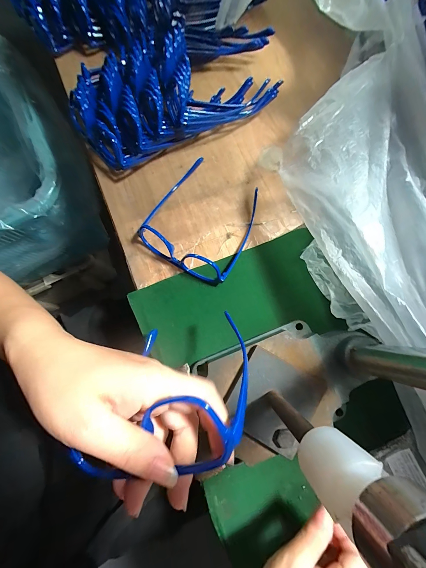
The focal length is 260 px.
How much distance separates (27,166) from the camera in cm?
69.4

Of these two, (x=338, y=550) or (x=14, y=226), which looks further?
(x=14, y=226)

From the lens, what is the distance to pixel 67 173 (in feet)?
1.96

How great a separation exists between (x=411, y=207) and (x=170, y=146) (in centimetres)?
28.9

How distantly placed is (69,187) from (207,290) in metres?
0.50

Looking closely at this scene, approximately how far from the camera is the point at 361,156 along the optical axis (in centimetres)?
23.9

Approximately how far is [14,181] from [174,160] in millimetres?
643

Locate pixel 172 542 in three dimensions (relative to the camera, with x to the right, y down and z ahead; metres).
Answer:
(-0.077, 0.493, 0.488)

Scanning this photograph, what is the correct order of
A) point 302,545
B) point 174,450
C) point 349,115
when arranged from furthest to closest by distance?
point 349,115 → point 302,545 → point 174,450

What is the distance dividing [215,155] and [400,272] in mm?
268

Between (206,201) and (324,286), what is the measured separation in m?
0.19

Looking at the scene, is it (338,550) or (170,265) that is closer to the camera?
(338,550)

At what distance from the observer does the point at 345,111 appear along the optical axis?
259 millimetres

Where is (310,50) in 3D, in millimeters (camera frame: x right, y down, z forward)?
(170, -408, 447)

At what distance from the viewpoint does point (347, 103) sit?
261 mm

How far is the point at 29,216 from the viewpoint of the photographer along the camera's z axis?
464 millimetres

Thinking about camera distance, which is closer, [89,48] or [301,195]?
[301,195]

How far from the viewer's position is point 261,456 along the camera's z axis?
0.834ft

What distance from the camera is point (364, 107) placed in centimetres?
25.3

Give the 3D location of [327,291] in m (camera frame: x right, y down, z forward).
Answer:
(0.139, 0.010, 0.310)

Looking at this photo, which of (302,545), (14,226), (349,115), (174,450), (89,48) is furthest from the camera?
(14,226)

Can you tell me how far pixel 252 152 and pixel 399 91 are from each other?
163 millimetres

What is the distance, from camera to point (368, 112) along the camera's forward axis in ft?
0.82
